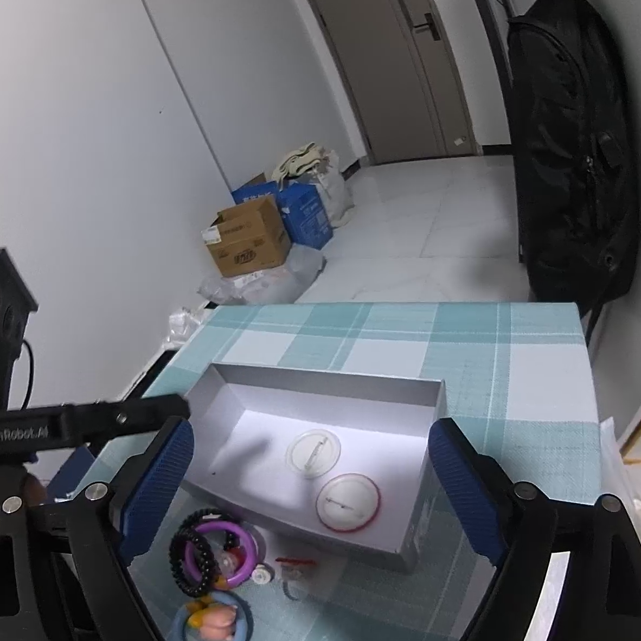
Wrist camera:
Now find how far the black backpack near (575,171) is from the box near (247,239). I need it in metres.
Around 1.044 meters.
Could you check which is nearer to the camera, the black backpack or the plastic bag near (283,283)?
The black backpack.
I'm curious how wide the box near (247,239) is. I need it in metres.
Around 0.290 meters.
